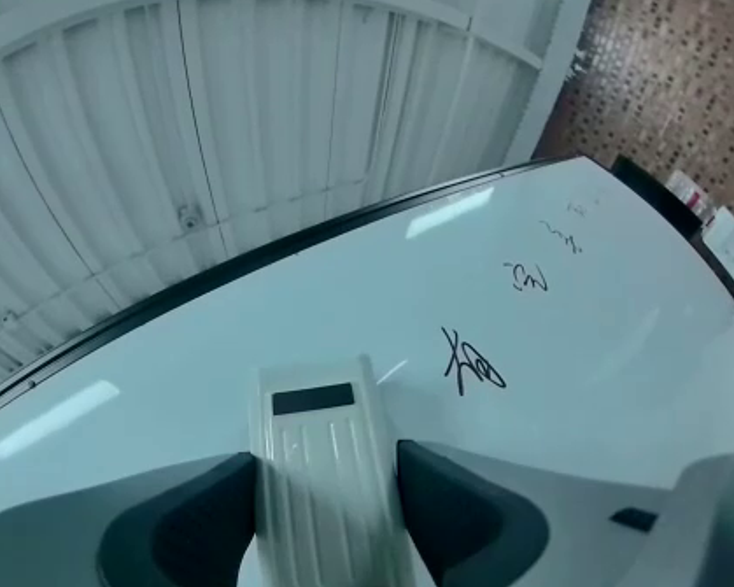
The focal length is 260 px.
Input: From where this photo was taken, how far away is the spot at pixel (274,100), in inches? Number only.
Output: 43.5
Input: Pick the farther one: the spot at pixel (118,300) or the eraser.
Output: spot at pixel (118,300)
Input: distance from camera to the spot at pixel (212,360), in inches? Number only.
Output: 5.1
